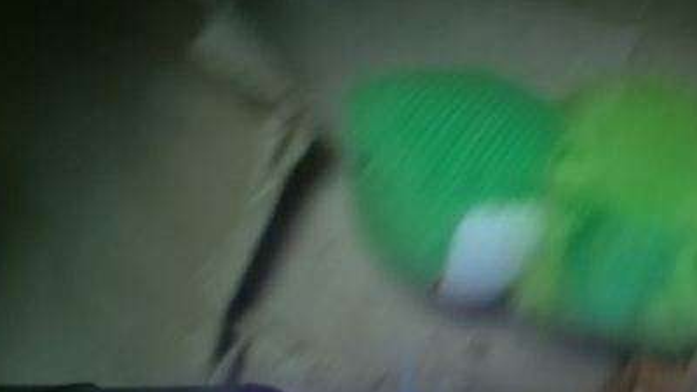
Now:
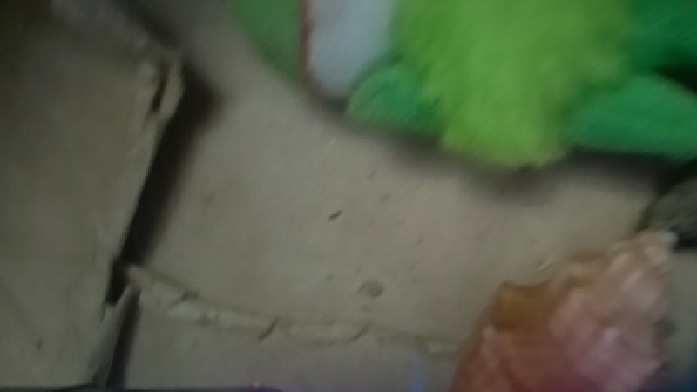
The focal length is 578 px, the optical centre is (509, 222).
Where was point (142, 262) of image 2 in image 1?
[251, 316]
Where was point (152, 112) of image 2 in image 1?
[274, 162]
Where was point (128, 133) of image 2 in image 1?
[248, 184]
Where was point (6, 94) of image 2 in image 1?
[120, 139]
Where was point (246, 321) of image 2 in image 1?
[352, 377]
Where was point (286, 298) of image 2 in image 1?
[394, 355]
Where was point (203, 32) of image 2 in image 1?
[326, 88]
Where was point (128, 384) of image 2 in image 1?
out of view
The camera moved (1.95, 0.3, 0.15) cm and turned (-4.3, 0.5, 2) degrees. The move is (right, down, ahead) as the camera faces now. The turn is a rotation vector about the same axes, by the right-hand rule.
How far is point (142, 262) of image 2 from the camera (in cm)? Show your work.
In image 1: (251, 316)
Lens distortion: too large to triangulate
Depth by eye ≈ 10.0 cm
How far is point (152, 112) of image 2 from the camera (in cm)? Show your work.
In image 1: (274, 162)
Lens distortion: too large to triangulate
Depth by eye ≈ 9.5 cm
